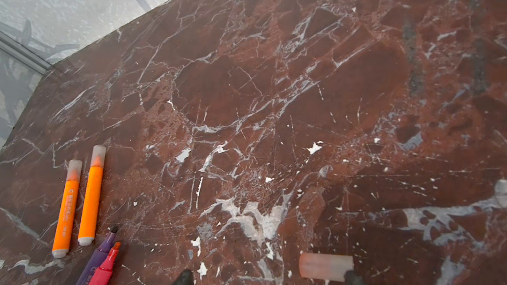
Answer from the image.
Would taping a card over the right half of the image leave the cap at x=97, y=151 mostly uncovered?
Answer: yes
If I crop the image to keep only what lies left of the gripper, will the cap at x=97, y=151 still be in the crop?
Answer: yes
